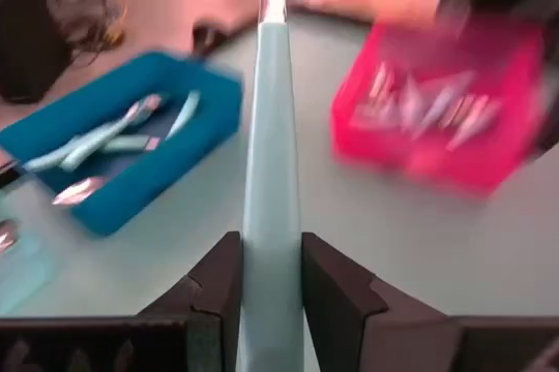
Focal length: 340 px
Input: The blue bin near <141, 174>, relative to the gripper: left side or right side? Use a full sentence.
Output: From the hand's current position, the blue bin near <141, 174> is to the left.
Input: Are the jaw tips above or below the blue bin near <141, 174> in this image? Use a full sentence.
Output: The jaw tips appear below the blue bin near <141, 174> in the image.
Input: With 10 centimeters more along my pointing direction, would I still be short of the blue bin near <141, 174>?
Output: yes
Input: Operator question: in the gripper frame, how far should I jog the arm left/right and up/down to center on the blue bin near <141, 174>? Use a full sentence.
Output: The gripper should go 11.3 centimeters to the left and 4.8 centimeters down.
